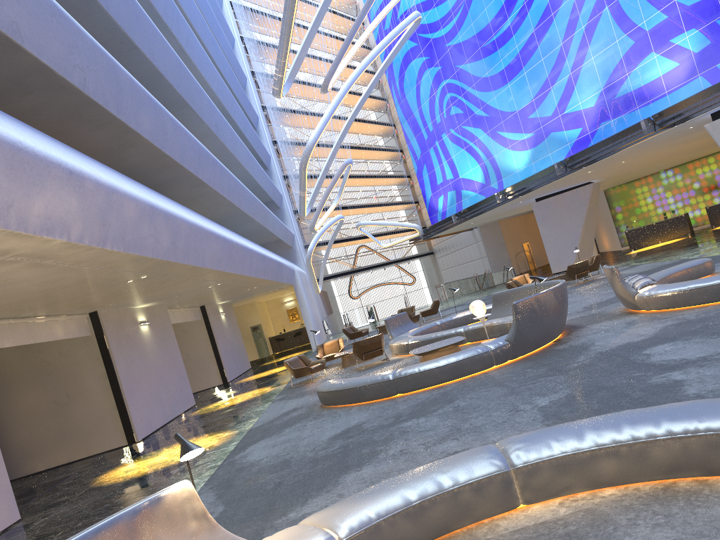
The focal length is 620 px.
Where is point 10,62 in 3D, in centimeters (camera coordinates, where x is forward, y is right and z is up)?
(934, -524, 342)

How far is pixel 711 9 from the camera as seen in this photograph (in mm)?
19116

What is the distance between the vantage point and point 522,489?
449 centimetres

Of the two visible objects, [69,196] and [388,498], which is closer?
[388,498]

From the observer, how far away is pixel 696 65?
2013cm

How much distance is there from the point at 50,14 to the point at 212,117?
12.6m

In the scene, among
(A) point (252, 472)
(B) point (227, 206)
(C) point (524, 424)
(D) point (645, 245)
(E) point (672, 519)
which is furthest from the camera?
(D) point (645, 245)

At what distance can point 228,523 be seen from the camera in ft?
21.1

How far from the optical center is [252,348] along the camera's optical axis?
38824 mm

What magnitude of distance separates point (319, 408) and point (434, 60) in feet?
92.3

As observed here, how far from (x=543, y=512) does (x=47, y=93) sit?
10377mm

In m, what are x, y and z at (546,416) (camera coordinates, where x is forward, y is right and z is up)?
(6.80, 2.04, -1.37)

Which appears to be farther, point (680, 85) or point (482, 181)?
point (482, 181)

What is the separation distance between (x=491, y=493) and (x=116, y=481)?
8554 millimetres

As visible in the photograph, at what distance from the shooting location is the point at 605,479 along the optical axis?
14.4 ft

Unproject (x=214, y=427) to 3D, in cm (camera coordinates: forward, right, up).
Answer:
(1409, -330, -307)

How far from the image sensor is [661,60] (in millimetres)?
21273

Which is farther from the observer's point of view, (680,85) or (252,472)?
(680,85)

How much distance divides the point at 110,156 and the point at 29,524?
28.0 ft

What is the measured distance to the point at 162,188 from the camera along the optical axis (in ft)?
61.9

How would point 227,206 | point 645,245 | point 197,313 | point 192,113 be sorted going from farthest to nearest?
1. point 645,245
2. point 197,313
3. point 227,206
4. point 192,113

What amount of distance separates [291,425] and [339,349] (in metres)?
8.84

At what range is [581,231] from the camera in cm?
3193
